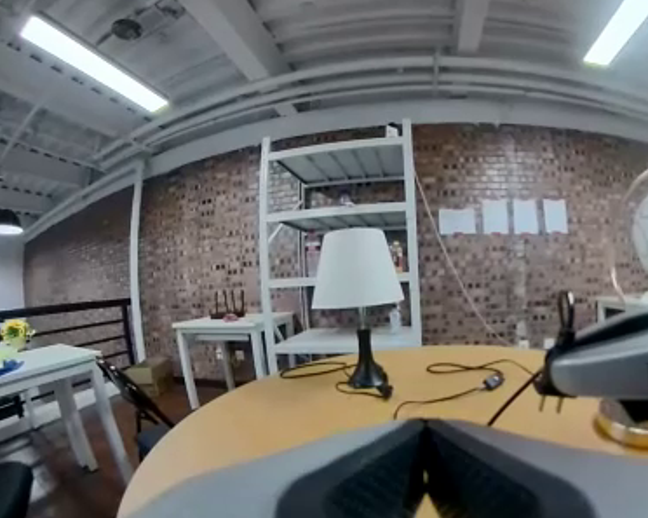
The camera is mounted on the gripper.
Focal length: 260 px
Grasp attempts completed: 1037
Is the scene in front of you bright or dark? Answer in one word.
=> Bright
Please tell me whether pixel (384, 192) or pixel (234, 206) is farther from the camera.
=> Pixel (234, 206).
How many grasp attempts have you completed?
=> I have completed 1037 grasp attempts.
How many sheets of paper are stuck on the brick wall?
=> Four sheets
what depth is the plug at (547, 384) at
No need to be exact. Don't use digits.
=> Ten centimetres.
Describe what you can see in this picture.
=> A lamp with a white shade and some black cables are on a round wooden table, with white shelves and a brick wall behind it and your gripper at the bottom edge.
